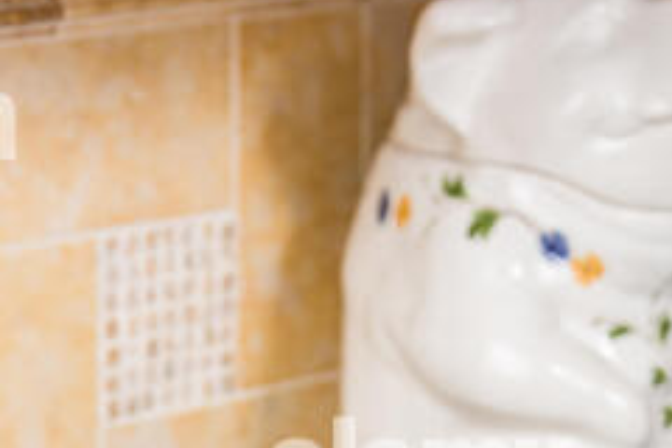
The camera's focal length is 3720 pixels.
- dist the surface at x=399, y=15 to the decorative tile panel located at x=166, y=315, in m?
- 0.23 metres
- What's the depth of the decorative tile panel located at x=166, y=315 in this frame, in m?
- 1.98 metres
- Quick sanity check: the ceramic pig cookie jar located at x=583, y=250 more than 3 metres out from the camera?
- no
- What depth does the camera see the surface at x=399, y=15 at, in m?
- 2.06 metres
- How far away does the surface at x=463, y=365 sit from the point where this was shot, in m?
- 1.93 metres
